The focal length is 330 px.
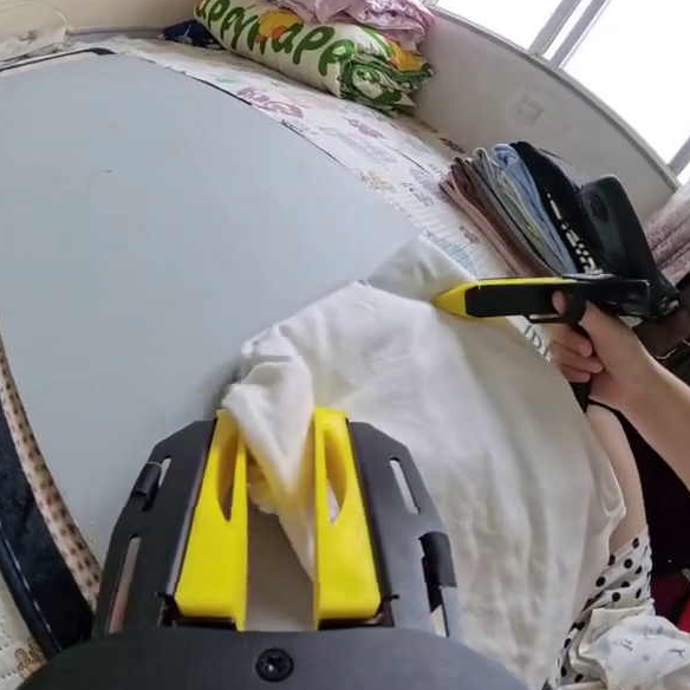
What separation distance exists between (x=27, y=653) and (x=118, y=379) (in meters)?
0.208

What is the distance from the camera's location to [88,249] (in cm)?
25.5

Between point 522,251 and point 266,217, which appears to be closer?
point 266,217

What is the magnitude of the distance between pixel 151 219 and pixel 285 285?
169 mm

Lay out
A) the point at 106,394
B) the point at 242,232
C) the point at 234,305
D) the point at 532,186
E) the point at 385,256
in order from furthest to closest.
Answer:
the point at 532,186 → the point at 385,256 → the point at 242,232 → the point at 234,305 → the point at 106,394

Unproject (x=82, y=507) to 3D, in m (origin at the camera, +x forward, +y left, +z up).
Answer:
(0.142, 0.157, -0.094)

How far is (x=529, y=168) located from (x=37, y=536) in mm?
1090

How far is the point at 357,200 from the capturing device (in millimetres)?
503

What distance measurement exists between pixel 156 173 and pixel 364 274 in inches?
11.81

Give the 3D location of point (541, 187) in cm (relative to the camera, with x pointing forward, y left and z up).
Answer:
(73.7, -50.2, 40.6)

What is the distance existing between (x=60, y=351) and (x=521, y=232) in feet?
3.023

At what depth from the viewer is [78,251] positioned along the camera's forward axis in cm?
25.0

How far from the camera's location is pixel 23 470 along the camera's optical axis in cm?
13.9

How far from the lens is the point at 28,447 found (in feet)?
0.491

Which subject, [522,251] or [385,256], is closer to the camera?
[385,256]

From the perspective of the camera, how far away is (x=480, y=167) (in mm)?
824

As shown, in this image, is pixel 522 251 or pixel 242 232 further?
pixel 522 251

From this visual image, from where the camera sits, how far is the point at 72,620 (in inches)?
4.09

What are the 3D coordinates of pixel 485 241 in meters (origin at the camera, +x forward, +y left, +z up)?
(0.782, -0.345, 0.257)

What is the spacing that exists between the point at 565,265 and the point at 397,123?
120.2 cm

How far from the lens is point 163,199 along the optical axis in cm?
33.9

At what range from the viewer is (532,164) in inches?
29.36

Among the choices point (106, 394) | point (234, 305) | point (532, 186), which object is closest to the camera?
point (106, 394)
